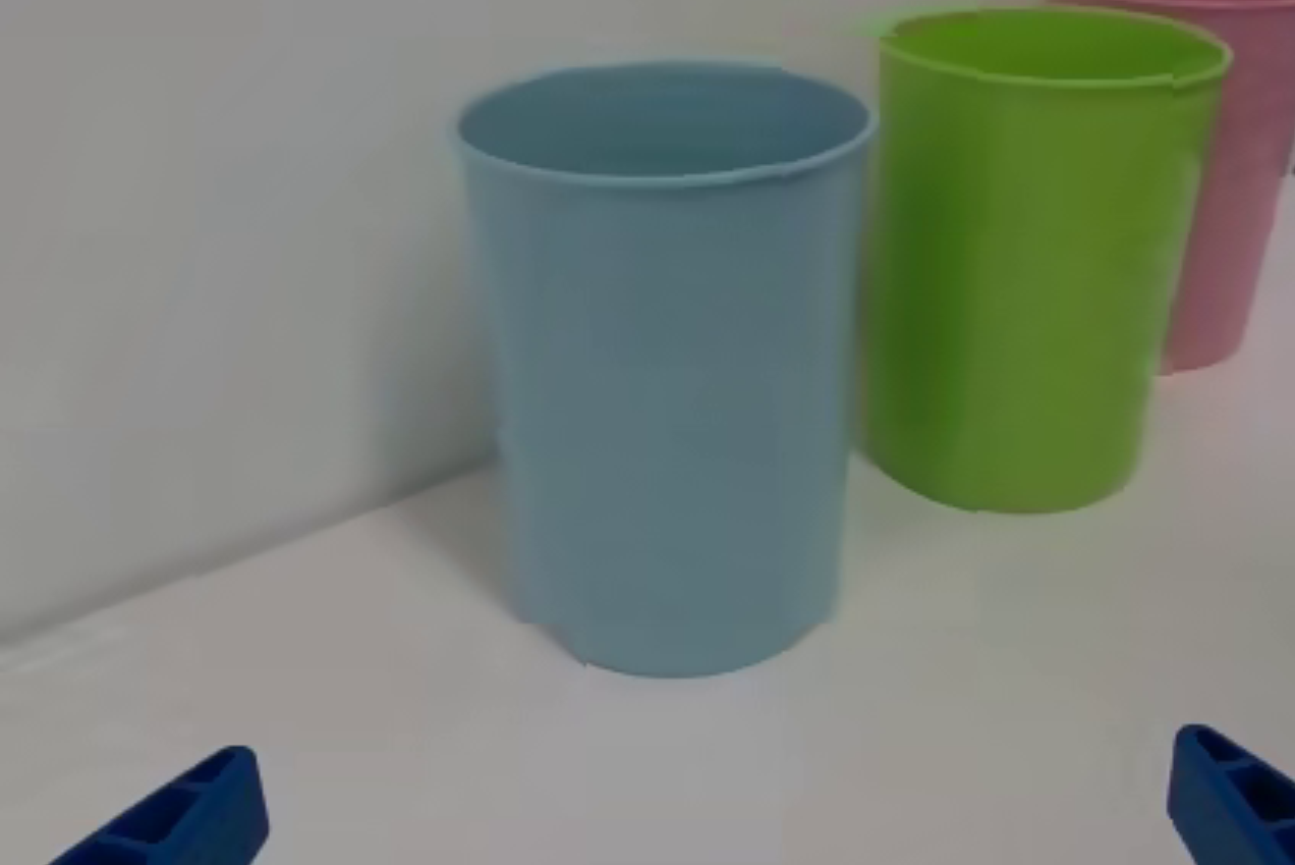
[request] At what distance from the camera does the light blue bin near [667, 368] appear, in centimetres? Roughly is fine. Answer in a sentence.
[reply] The distance from the camera to the light blue bin near [667, 368] is 43 centimetres.
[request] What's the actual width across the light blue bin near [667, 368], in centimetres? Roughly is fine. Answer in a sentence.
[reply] The true width of the light blue bin near [667, 368] is 14 centimetres.
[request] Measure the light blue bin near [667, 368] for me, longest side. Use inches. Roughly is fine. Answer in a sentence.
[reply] The real-world length of the light blue bin near [667, 368] comes to approximately 11 inches.
